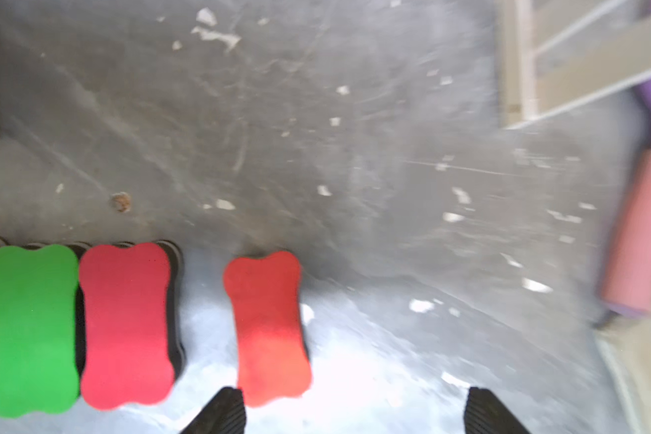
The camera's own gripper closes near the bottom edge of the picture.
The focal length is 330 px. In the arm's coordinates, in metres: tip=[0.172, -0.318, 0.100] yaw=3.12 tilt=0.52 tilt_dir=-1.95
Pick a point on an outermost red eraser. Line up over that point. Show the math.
Outermost red eraser: pixel (262, 282)
Spot straight below the gripper: (316, 315)
Gap right in the picture ≈ -0.028 m
Gap up in the picture ≈ 0.022 m
Picture right, in the arm's axes = (cos(yaw), sin(yaw)) = (cos(3.12), sin(3.12)) = (-1.000, 0.022)
Picture up, in the arm's axes = (-sin(yaw), cos(yaw)) = (-0.022, -1.000)
Move = gap right × picture right + gap up × picture up = -0.028 × (-1.000, 0.022) + 0.022 × (-0.022, -1.000) = (0.028, -0.023) m
Target = tip + move = (0.172, -0.318) + (0.028, -0.023) = (0.200, -0.341) m
Length of the move = √(0.028² + (-0.023)²) = 0.036 m
Lined up already (within 0.02 m)? 0.036 ≥ 0.02, so no
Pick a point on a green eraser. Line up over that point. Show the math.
Green eraser: pixel (30, 280)
Spot straight below the gripper: (316, 315)
Gap right in the picture ≈ -0.133 m
Gap up in the picture ≈ 0.025 m
Picture right, in the arm's axes = (cos(yaw), sin(yaw)) = (cos(3.12), sin(3.12)) = (-1.000, 0.022)
Picture up, in the arm's axes = (-sin(yaw), cos(yaw)) = (-0.022, -1.000)
Move = gap right × picture right + gap up × picture up = -0.133 × (-1.000, 0.022) + 0.025 × (-0.022, -1.000) = (0.132, -0.028) m
Target = tip + move = (0.172, -0.318) + (0.132, -0.028) = (0.304, -0.346) m
Length of the move = √(0.132² + (-0.028)²) = 0.135 m
Lined up already (within 0.02 m)? 0.135 ≥ 0.02, so no
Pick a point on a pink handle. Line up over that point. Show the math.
Pink handle: pixel (643, 238)
Spot straight below the gripper: (316, 315)
Gap right in the picture ≈ 0.206 m
Gap up in the picture ≈ 0.039 m
Picture right, in the arm's axes = (cos(yaw), sin(yaw)) = (cos(3.12), sin(3.12)) = (-1.000, 0.022)
Picture up, in the arm's axes = (-sin(yaw), cos(yaw)) = (-0.022, -1.000)
Move = gap right × picture right + gap up × picture up = 0.206 × (-1.000, 0.022) + 0.039 × (-0.022, -1.000) = (-0.207, -0.034) m
Target = tip + move = (0.172, -0.318) + (-0.207, -0.034) = (-0.035, -0.352) m
Length of the move = √((-0.207)² + (-0.034)²) = 0.210 m
Lined up already (within 0.02 m)? 0.210 ≥ 0.02, so no
